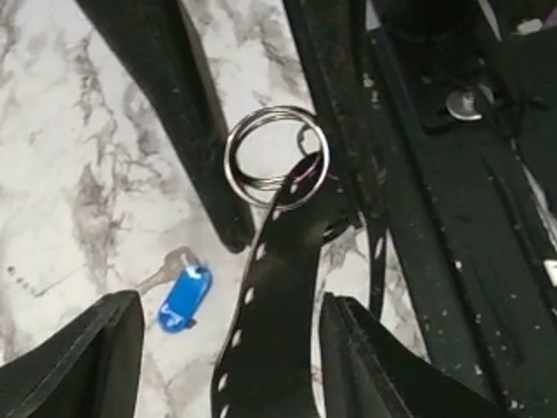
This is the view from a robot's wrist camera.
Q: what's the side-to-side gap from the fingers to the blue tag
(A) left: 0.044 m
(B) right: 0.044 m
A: A
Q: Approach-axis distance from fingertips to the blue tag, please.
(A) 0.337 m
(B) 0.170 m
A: B
